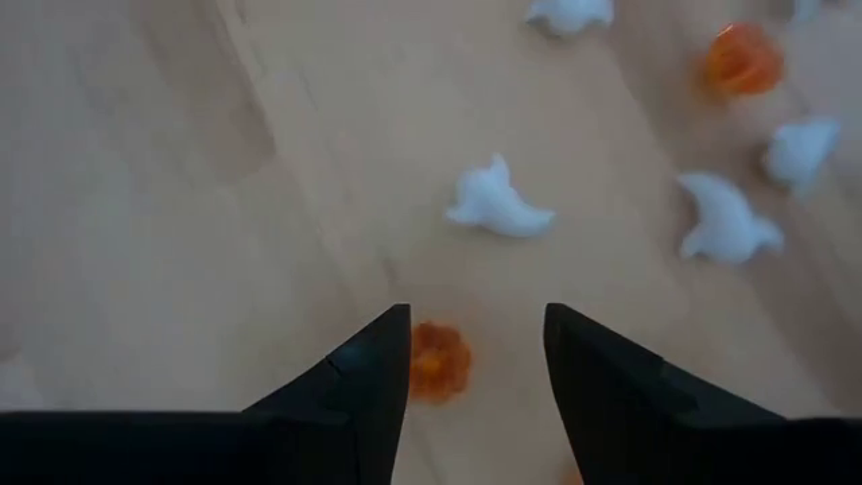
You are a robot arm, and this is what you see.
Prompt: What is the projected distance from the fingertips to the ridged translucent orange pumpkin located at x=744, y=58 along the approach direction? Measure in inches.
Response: 2

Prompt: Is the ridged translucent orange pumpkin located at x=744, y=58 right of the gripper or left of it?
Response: right

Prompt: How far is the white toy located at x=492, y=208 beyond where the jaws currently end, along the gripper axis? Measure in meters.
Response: 0.04

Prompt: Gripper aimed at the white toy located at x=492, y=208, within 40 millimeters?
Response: yes

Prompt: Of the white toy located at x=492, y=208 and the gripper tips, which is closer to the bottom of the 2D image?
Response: the gripper tips

